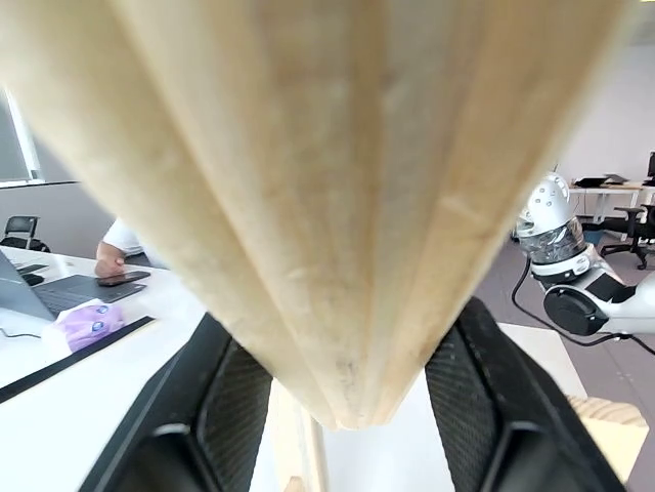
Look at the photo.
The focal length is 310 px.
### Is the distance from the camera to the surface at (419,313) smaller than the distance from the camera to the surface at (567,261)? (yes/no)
yes

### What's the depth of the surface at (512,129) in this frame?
4 cm

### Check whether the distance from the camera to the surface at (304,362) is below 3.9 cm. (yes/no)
no

